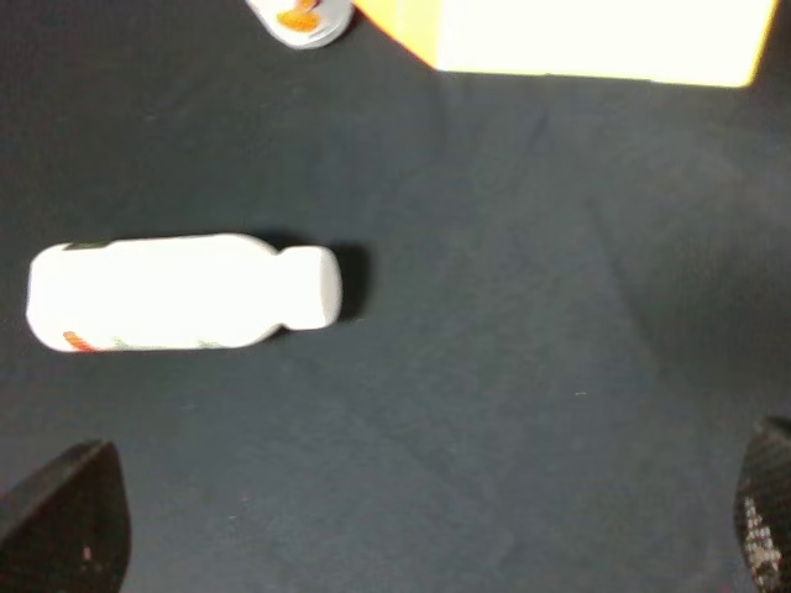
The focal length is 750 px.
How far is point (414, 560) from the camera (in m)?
0.366
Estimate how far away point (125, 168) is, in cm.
44.7
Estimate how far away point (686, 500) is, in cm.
34.3
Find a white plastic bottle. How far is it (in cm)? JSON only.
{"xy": [213, 290], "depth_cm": 36.7}
